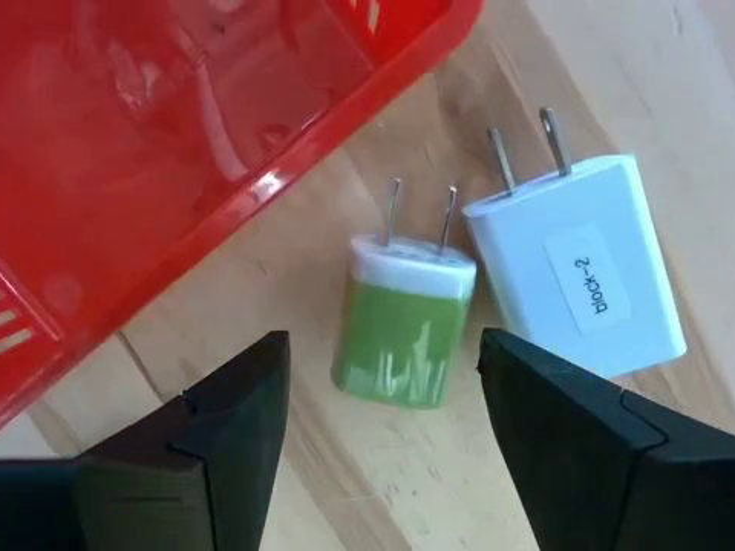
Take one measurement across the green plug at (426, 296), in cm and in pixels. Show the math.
Real span: about 3.0 cm
Opposite edges: (350, 284), (469, 304)
Span in pixels = sqrt((469 - 350)^2 + (304 - 284)^2) = 121 px
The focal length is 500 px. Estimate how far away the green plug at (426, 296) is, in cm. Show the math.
Depth = focal length * real span / span in pixels = 500 * 3.0 / 121 = 12.4 cm
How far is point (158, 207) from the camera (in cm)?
14.3
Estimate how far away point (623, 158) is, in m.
0.109
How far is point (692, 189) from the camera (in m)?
0.128
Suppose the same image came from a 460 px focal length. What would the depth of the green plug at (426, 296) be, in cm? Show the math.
Depth = focal length * real span / span in pixels = 460 * 3.0 / 121 = 11.4 cm
